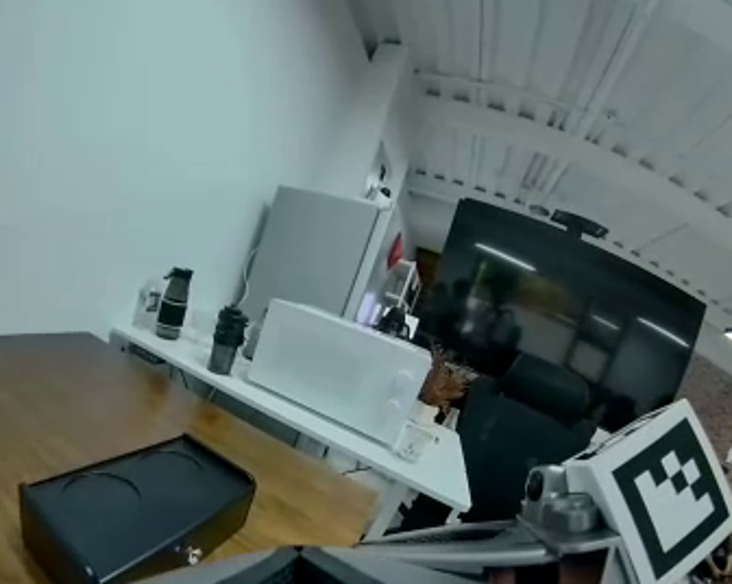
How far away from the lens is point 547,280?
139.7 centimetres

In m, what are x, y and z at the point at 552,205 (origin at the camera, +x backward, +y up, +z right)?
(-3.643, 1.000, 2.036)

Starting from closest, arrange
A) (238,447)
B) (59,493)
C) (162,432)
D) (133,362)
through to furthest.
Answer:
(59,493) < (162,432) < (238,447) < (133,362)

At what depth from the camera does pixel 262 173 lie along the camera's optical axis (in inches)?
58.62

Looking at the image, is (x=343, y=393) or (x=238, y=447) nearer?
(x=238, y=447)

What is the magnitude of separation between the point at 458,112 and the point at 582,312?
6.572ft

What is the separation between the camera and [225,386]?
2.581 feet

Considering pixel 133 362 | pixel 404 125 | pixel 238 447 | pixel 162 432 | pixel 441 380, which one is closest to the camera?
pixel 162 432

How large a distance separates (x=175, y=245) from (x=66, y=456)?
0.937m

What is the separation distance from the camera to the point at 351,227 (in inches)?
54.75

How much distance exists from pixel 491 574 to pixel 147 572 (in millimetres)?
276

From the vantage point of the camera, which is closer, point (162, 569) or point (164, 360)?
point (162, 569)

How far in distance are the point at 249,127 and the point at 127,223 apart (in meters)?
0.678

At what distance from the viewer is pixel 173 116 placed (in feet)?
3.127

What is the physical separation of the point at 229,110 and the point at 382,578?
1455 millimetres

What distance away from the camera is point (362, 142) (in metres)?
2.105

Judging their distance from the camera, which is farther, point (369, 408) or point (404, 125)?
point (404, 125)

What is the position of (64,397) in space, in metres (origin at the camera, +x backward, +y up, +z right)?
(-0.436, -0.168, -0.560)

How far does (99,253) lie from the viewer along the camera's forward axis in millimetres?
811

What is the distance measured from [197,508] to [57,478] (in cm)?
15.4

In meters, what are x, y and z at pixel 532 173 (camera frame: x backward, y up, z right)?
(-3.226, 1.184, 1.609)

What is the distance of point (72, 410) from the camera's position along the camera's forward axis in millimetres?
414

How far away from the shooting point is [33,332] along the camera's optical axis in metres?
0.630
